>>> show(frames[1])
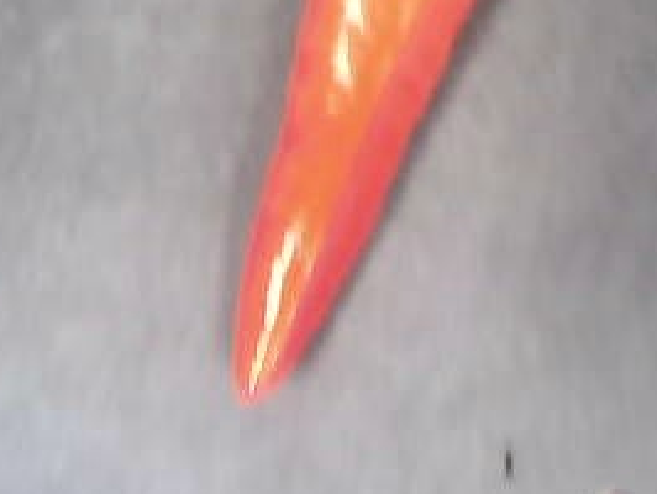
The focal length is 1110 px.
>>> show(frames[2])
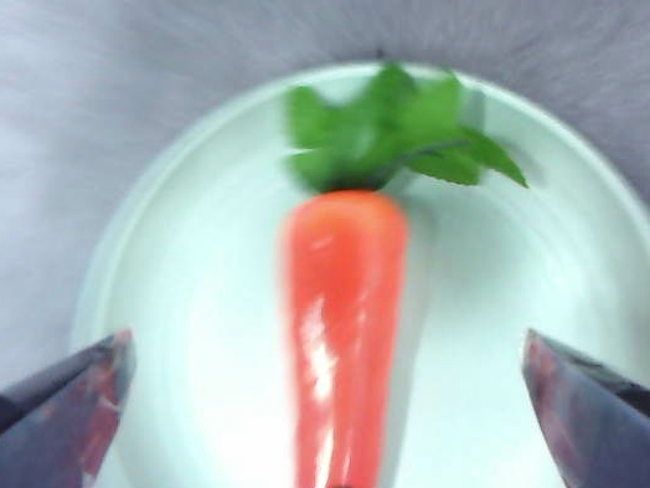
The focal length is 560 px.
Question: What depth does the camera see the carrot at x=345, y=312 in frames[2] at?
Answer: approx. 6.9 inches

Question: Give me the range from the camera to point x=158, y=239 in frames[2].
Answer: approx. 9.3 inches

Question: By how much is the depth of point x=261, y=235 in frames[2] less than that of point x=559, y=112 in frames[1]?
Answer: 2.9 inches

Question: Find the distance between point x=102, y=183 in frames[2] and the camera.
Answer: approx. 9.9 inches

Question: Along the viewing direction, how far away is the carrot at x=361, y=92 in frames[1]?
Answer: approx. 10.9 inches

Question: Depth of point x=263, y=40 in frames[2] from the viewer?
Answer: approx. 9.4 inches

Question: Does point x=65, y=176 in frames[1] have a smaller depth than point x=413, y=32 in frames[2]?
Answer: no

